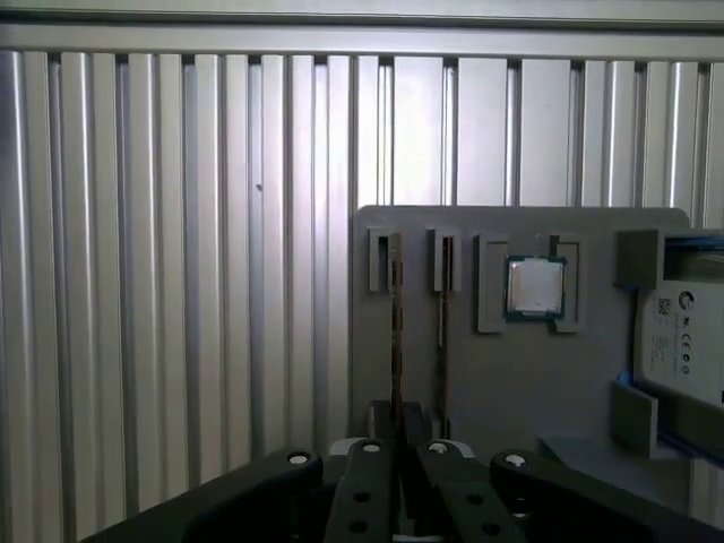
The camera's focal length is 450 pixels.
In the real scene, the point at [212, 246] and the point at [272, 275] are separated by 4.1 cm, point to point.
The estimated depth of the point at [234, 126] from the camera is 26.9 cm.
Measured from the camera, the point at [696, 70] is 27.3 cm away.
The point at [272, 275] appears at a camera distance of 27.4 cm.
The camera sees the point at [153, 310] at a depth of 27.4 cm.
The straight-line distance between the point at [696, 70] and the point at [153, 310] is 36.6 cm.
